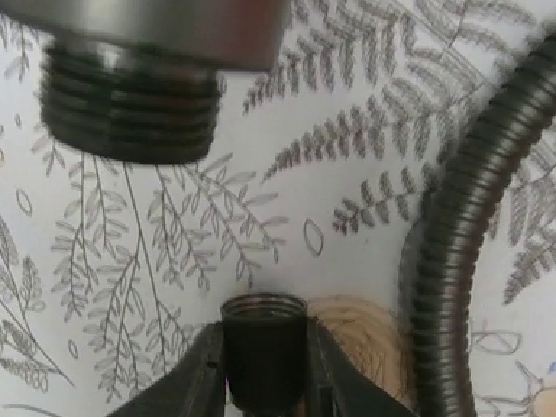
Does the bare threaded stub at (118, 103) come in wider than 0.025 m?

no

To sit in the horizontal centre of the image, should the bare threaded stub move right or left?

right

